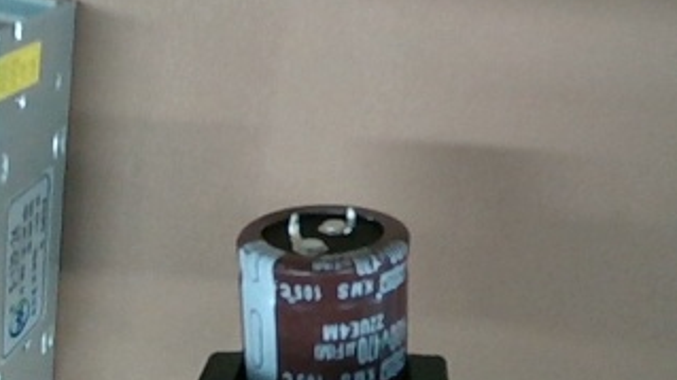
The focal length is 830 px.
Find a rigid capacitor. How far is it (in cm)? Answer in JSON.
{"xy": [323, 304], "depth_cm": 13.3}
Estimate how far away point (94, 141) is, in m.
0.228
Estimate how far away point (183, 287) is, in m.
0.240
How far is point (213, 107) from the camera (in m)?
0.221
